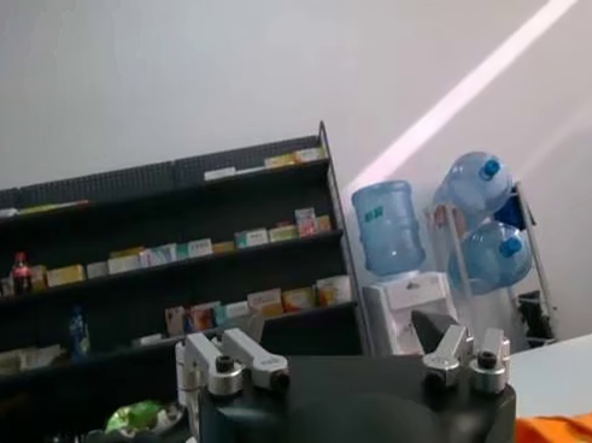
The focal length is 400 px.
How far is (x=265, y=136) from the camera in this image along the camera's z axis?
78.53 inches

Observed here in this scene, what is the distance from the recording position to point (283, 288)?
1.89 metres

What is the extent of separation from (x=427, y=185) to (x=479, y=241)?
0.45 meters

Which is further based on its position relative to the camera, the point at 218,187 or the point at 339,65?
the point at 339,65

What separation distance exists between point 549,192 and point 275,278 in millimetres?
1485

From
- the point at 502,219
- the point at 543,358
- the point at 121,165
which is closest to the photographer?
the point at 543,358

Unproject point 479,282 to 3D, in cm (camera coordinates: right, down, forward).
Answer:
(77.2, 25.6, 162.1)

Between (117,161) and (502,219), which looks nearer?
(502,219)

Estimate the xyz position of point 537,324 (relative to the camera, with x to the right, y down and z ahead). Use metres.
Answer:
(1.118, 0.477, 1.759)

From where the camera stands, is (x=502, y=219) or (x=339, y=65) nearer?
(x=502, y=219)

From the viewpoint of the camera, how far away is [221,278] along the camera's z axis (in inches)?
74.52

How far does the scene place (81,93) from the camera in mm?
2006

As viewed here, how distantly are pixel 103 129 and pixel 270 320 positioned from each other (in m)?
1.24

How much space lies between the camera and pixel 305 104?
6.628 feet

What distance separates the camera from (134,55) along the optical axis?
2034 mm

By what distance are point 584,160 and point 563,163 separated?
0.12 metres

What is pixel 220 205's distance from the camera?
74.95 inches

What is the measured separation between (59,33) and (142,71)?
1.478 feet

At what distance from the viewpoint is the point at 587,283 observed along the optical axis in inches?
76.19

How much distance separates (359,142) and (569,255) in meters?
1.23

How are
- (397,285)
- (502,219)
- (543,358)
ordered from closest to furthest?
(543,358) < (397,285) < (502,219)

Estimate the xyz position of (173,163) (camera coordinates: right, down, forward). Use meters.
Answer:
(-0.582, -0.277, 1.935)

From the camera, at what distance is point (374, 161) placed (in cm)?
199.5
